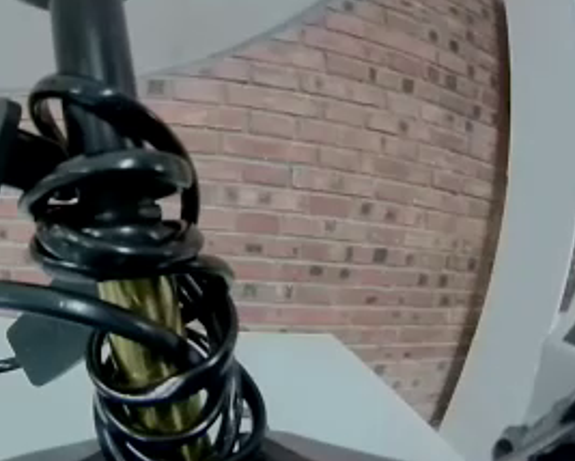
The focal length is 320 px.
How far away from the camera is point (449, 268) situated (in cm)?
103.9

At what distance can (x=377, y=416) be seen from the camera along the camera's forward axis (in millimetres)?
548

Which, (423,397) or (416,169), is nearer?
(416,169)

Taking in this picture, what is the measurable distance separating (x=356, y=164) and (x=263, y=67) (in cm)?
33.3

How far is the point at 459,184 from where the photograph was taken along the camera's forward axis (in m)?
1.01

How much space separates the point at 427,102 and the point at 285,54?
1.425ft

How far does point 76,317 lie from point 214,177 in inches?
28.15

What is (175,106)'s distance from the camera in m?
0.70

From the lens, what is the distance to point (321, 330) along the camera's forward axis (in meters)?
0.90

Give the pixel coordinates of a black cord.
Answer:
[117, 248]

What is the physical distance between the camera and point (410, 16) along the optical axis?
0.90 meters

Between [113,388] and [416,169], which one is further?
[416,169]

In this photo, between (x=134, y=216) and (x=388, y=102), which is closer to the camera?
(x=134, y=216)

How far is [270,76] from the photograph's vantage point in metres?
0.77

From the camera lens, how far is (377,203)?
0.91 meters

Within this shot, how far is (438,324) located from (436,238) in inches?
11.34

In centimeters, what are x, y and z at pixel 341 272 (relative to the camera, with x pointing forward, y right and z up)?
(89.7, 14.7, -11.1)

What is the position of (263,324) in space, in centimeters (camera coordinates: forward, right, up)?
(83.6, -5.6, -24.5)
